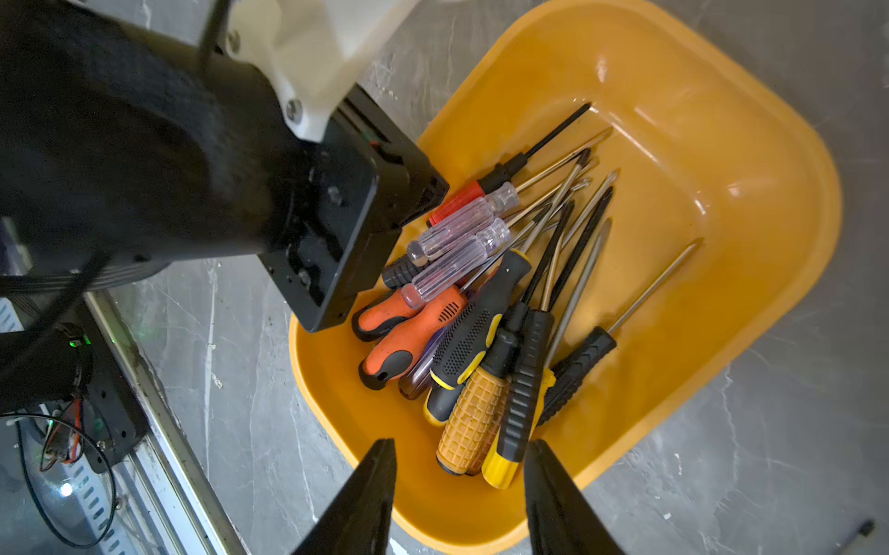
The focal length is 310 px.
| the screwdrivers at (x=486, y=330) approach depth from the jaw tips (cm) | 8.1 |
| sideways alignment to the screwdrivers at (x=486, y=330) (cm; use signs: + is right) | 2.0 |
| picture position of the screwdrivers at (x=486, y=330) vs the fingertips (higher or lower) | higher |
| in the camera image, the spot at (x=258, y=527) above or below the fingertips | below |
